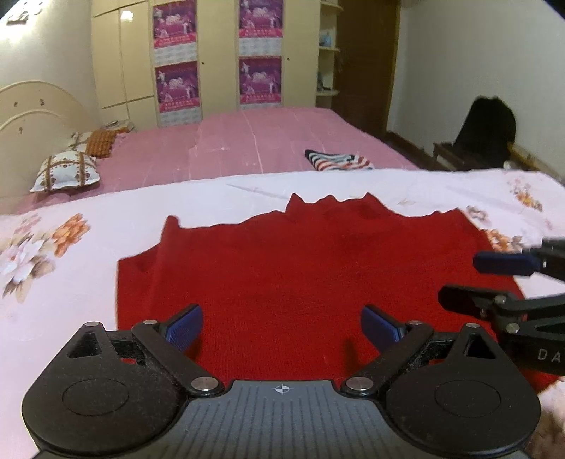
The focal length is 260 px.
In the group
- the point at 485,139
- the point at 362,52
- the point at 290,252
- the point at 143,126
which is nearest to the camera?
the point at 290,252

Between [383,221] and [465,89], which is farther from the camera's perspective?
[465,89]

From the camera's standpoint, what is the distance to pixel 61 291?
20.4 cm

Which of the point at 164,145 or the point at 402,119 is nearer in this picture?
the point at 164,145

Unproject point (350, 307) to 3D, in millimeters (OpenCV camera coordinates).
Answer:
(55, 51, 206)

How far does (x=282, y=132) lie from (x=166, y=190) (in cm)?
108.9

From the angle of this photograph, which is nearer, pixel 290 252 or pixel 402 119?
pixel 290 252

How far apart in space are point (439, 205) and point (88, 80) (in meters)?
2.55

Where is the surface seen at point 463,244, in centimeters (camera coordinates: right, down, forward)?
(21.9, 0.1, 26.6)

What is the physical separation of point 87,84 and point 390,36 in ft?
10.61

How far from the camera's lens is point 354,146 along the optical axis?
3.861 feet

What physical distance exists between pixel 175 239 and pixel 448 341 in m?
0.25

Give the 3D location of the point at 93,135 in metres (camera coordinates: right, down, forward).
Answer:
(-1.264, -0.726, 1.311)

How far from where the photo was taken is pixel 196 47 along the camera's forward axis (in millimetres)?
1698

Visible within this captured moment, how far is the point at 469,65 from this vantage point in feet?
5.12

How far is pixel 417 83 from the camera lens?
2351 mm

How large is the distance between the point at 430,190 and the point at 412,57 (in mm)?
3096

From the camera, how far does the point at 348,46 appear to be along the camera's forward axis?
7.453 feet

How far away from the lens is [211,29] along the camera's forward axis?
1.61m

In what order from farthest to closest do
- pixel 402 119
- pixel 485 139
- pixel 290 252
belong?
pixel 402 119 > pixel 485 139 > pixel 290 252

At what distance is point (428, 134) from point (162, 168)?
2.73m

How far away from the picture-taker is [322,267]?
0.788ft

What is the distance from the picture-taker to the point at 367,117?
2.93 meters
